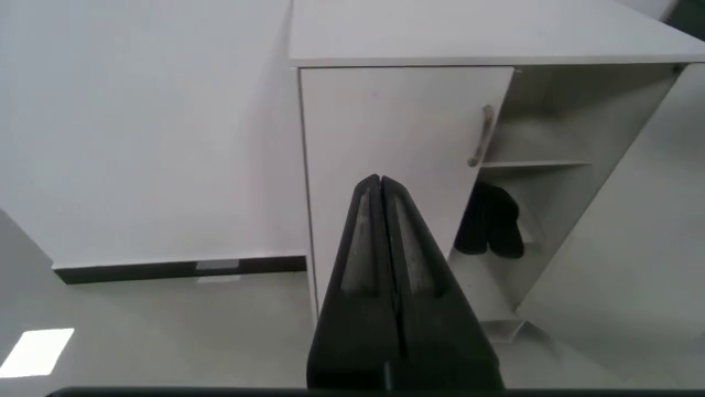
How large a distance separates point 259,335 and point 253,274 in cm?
17.1

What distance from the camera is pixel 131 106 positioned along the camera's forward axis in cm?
59.9

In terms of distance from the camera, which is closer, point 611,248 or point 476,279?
point 611,248

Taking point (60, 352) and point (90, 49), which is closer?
point (90, 49)

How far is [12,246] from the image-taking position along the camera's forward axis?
3.297 ft

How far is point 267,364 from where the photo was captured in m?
0.82

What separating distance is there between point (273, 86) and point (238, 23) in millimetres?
107

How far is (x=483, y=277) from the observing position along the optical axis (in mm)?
832

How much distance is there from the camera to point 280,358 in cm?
83.2

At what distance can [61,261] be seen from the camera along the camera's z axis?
2.893ft

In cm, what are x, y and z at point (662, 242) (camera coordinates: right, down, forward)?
(45.9, 5.6, 52.3)

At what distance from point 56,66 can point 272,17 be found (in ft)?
1.13

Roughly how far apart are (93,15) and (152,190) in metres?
0.34

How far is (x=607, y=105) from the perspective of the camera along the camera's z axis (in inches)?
20.14

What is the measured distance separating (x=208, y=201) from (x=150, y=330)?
0.38m

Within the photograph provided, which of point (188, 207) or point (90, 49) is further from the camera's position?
point (188, 207)

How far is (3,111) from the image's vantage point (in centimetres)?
58.9

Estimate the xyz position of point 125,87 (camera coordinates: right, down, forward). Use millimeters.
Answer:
(-368, -188, 574)

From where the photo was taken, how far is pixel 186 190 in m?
0.75

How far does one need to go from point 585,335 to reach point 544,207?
26.8 centimetres

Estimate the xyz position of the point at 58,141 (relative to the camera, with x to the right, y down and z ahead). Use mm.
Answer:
(-529, -112, 638)
